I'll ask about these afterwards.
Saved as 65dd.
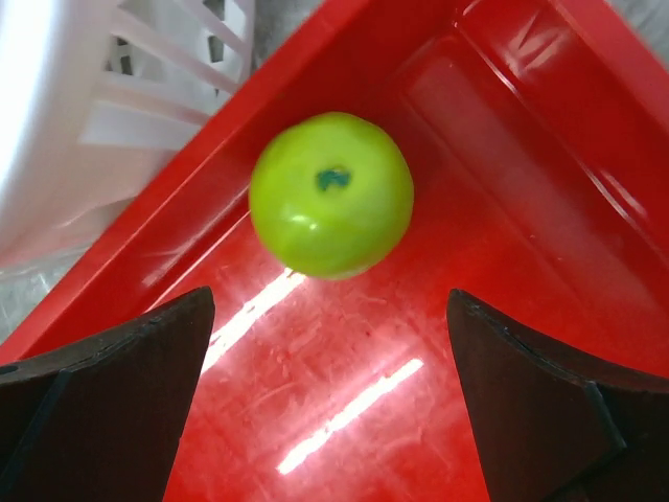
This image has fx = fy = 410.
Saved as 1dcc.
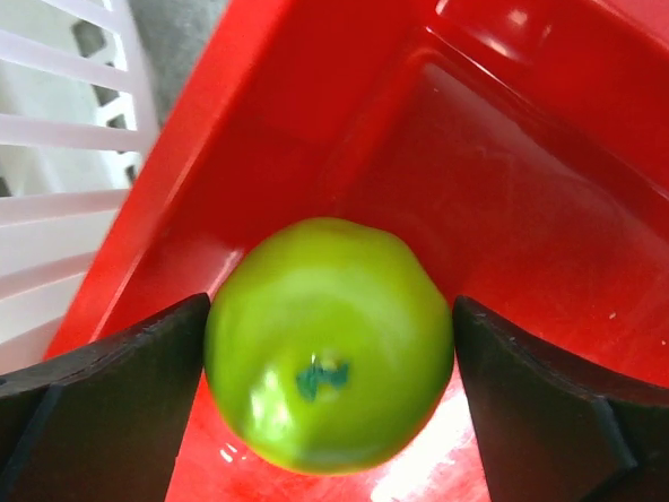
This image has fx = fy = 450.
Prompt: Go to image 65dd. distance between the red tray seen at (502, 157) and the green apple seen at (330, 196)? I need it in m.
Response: 0.109 meters

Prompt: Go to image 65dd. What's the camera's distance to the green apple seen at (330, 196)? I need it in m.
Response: 0.166 meters

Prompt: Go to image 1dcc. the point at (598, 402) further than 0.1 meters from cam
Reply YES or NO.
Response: NO

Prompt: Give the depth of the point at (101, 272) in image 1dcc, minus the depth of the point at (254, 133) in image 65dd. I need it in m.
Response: -0.057 meters

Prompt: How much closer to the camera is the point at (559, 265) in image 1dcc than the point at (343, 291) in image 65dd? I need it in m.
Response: 0.089 meters

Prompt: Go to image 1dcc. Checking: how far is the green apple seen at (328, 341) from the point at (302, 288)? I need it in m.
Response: 0.015 meters

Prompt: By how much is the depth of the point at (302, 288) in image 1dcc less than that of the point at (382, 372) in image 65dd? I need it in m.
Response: 0.133 meters

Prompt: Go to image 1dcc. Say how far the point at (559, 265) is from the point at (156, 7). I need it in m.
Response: 0.191 meters

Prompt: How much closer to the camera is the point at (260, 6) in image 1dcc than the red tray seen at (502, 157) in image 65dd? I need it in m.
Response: 0.121 meters

